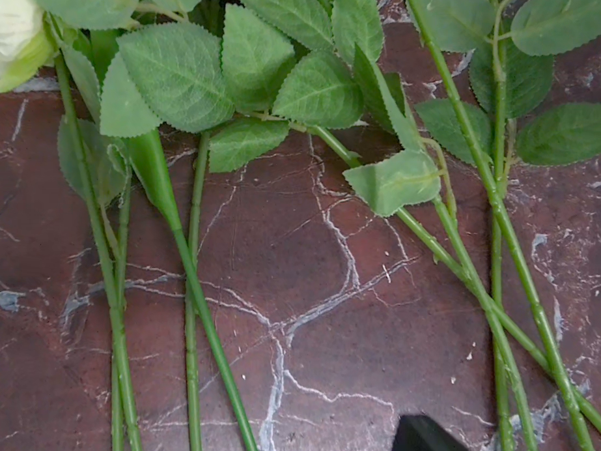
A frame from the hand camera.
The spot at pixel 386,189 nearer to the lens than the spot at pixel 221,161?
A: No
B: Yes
A: No
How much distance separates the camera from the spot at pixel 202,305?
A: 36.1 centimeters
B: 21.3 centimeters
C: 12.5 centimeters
B: 21.3 centimeters
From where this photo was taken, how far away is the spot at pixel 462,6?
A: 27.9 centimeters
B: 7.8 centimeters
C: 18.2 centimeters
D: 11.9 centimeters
A: 27.9 centimeters
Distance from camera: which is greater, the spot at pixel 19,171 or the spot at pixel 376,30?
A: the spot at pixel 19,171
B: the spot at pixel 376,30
B: the spot at pixel 376,30
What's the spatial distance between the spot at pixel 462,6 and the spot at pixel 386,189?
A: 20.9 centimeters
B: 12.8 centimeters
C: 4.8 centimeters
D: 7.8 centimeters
B: 12.8 centimeters
